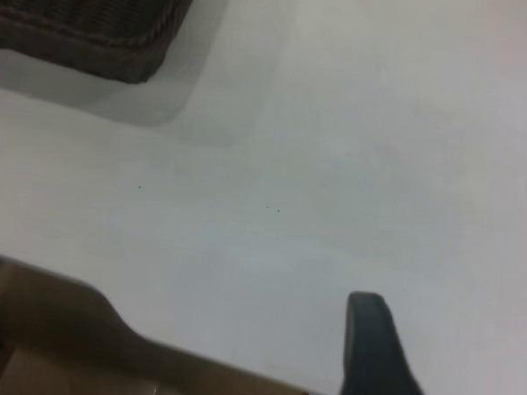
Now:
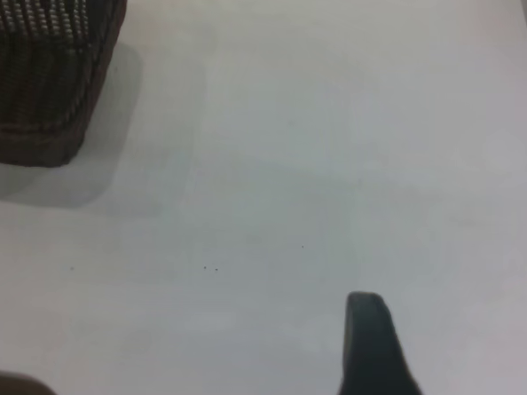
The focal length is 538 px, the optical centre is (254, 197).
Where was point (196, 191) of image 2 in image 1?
[269, 127]
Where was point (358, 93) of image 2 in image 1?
[459, 43]
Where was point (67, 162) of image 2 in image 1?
[145, 80]
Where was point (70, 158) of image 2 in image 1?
[149, 76]
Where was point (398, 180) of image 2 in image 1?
[486, 145]
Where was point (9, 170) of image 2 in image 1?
[89, 81]
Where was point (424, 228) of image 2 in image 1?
[505, 200]
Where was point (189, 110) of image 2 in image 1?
[273, 40]
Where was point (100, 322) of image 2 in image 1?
[160, 243]
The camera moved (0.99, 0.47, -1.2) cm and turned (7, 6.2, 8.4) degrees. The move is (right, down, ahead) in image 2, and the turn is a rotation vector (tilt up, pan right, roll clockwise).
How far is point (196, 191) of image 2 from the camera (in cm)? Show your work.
In image 1: (269, 127)
Lens distortion: small
Corrected for the turn = (269, 127) rotated by (-7, -6.2, -8.4) degrees = (205, 196)
Disparity in x = 205 - 196 = 9 px, too small to triangulate
Depth by eye ≈ 49.4 cm
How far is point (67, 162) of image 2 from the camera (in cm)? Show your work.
In image 1: (145, 80)
Lens distortion: small
Corrected for the turn = (145, 80) rotated by (-7, -6.2, -8.4) degrees = (74, 166)
Disparity in x = 74 - 67 = 7 px, too small to triangulate
Depth by eye ≈ 49.3 cm
